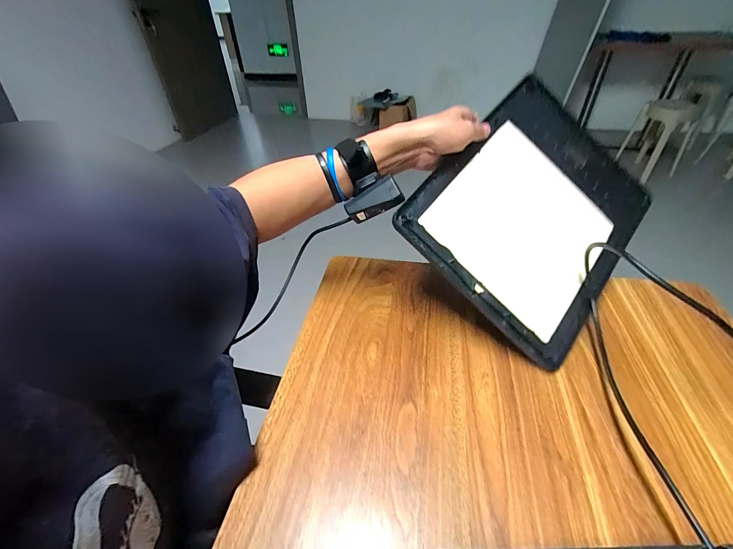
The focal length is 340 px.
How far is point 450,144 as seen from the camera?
0.417 m

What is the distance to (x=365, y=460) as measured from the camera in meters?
0.351

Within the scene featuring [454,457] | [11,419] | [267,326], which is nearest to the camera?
[11,419]

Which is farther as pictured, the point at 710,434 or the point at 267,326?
the point at 267,326

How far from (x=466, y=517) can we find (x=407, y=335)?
0.713 ft

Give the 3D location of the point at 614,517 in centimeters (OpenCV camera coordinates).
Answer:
(22.5, 22.1, 30.7)

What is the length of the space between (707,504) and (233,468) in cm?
44.8

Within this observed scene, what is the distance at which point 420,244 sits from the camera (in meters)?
0.412

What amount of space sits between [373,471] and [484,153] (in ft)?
1.371

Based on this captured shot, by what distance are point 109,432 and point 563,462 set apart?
15.39 inches

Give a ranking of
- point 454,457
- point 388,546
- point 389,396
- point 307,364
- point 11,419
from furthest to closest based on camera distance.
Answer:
point 307,364
point 389,396
point 454,457
point 388,546
point 11,419

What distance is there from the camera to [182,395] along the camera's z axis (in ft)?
0.920

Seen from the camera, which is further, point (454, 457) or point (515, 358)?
point (515, 358)

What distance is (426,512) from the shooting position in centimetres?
31.4

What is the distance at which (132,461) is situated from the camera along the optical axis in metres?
0.221

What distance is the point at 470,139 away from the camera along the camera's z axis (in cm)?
42.1

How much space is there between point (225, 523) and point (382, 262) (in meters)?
0.416

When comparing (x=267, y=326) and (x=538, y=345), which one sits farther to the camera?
(x=267, y=326)

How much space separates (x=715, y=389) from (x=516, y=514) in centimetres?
29.8

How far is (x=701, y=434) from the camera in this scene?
0.359 meters

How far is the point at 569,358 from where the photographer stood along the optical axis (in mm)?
432

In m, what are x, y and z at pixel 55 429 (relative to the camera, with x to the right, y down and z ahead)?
(-0.159, 0.079, 0.172)

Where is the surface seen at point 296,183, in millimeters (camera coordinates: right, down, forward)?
(-85, -110, 410)
